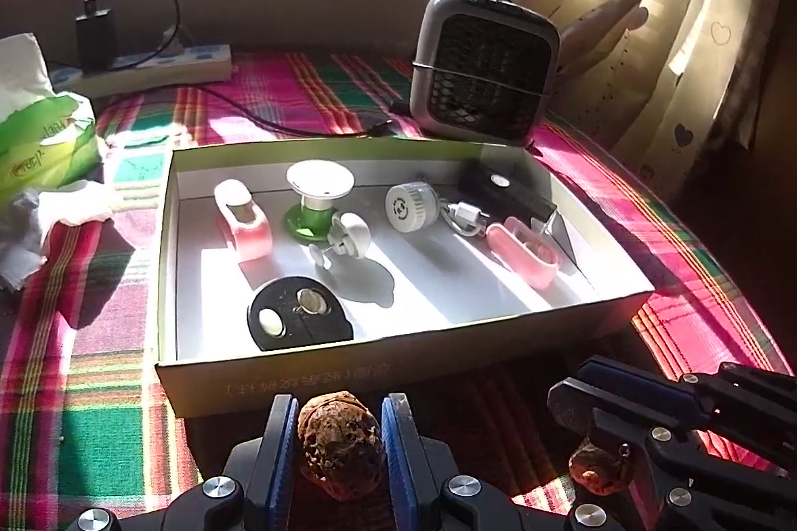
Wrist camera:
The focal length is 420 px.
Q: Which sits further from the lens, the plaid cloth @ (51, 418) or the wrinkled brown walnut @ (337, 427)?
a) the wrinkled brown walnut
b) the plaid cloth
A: b
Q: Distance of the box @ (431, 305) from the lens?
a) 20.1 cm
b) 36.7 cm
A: a
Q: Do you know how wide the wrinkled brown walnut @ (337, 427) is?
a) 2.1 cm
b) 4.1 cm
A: a
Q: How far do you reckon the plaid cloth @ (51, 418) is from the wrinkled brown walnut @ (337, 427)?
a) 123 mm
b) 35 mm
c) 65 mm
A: a
